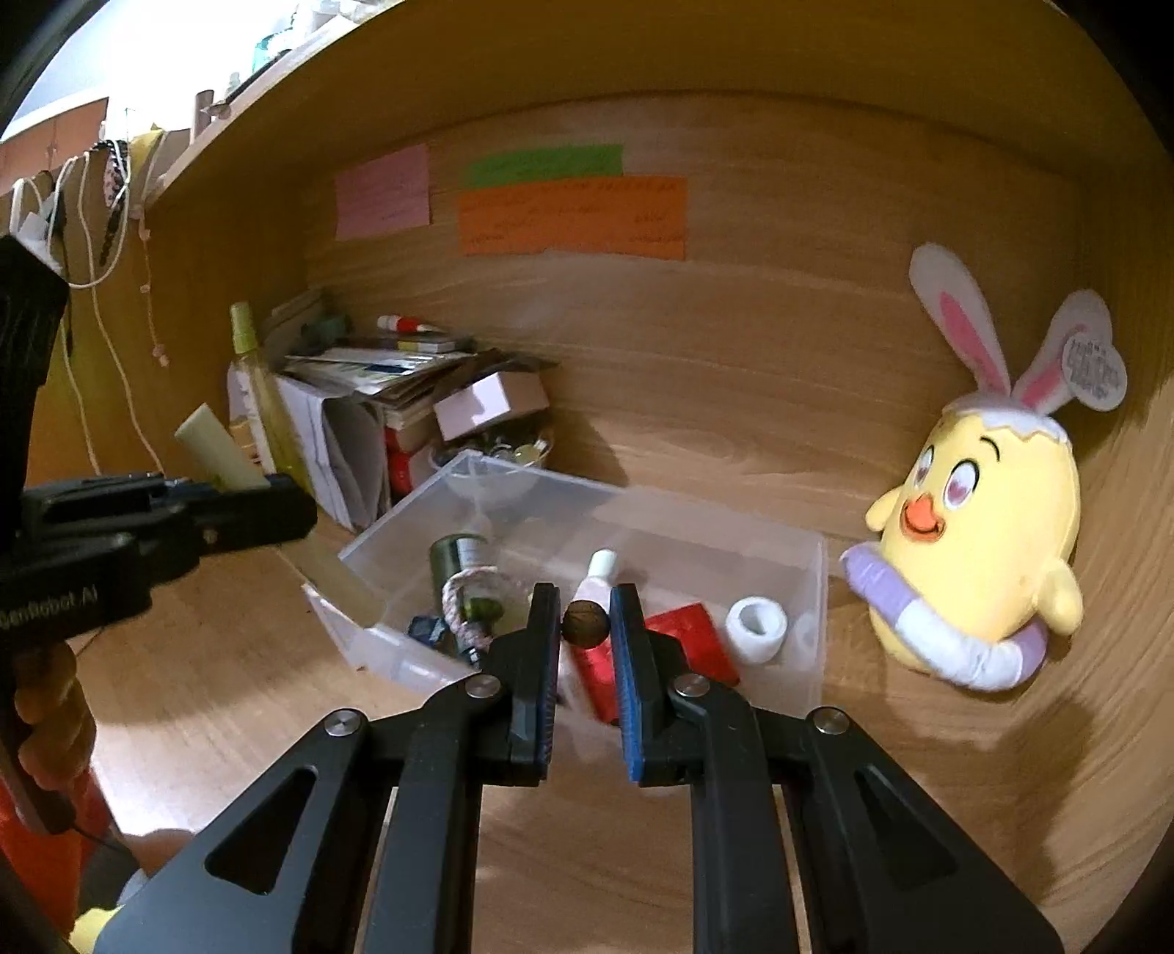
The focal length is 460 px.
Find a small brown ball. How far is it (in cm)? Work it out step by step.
Pixel: (585, 622)
Endpoints: (580, 648), (592, 601)
Span in the image = sqrt((592 - 580)**2 + (648 - 601)**2) = 49 px
Physical span ~ 1.3 cm
Depth = focal length * physical span / span in the image = 460 * 1.3 / 49 = 12.2 cm
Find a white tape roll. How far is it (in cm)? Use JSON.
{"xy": [758, 624], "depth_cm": 25.8}
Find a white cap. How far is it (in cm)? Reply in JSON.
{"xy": [602, 561], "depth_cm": 30.8}
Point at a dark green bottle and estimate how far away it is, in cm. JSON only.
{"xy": [457, 562], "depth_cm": 26.6}
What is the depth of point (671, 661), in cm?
9.0
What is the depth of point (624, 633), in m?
0.10
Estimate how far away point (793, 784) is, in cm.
6.0
